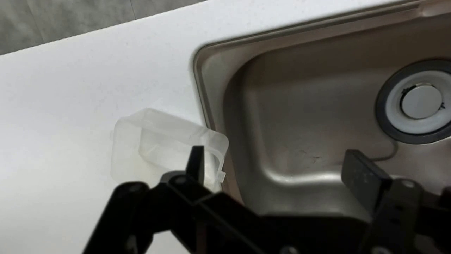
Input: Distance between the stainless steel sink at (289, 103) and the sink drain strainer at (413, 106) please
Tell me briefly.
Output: I get 0.268 meters.
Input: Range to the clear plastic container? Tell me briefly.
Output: Around 0.482 meters.
